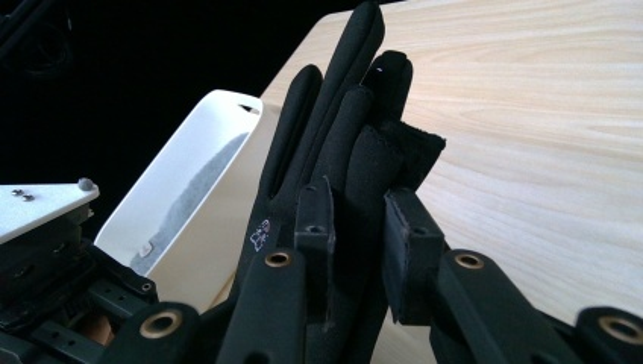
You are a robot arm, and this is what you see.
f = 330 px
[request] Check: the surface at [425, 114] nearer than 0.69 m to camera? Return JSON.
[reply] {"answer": true}
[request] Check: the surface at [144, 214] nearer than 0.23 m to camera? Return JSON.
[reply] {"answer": false}
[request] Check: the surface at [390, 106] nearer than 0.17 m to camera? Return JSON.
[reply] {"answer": true}
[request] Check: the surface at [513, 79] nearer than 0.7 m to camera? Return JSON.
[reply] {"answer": true}
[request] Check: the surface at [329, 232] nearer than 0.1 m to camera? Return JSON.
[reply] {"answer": true}
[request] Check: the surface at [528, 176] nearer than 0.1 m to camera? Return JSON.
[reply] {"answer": false}
